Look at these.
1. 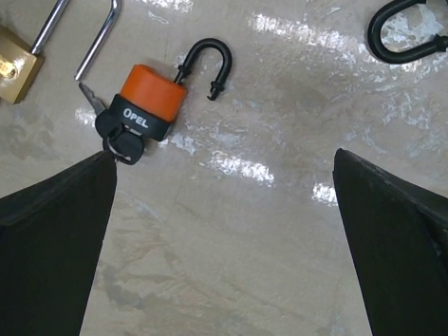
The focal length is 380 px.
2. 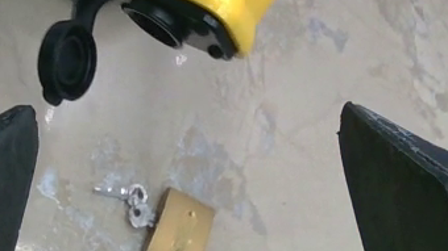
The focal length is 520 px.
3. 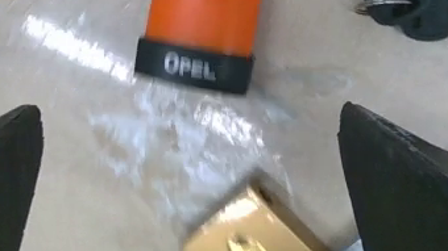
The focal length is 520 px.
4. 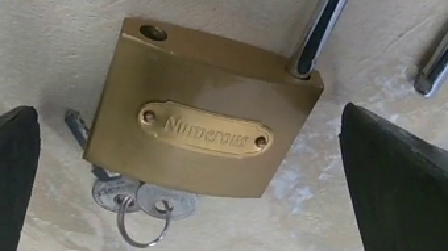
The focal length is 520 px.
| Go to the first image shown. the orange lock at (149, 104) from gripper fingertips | 5 in |
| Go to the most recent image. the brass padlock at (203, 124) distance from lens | 6 in |
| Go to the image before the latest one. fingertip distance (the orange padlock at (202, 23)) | 2 in |
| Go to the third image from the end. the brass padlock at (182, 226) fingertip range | 11 in |
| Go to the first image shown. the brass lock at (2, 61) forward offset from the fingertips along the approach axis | 5 in |
